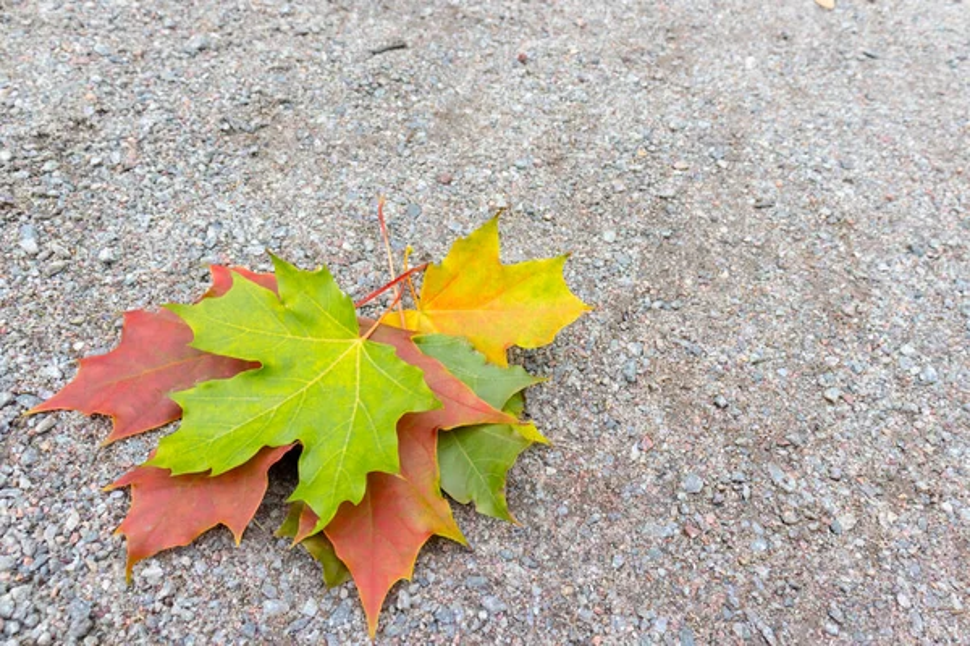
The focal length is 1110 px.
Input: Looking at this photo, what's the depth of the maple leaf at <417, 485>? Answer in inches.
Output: 25 inches
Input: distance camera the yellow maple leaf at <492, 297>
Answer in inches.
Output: 28 inches
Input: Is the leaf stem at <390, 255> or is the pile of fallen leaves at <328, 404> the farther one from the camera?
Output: the leaf stem
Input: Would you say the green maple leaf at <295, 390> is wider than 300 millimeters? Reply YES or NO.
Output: NO
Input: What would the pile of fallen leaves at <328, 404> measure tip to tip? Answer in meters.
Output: 0.33 meters
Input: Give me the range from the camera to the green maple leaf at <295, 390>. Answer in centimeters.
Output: 64 centimeters
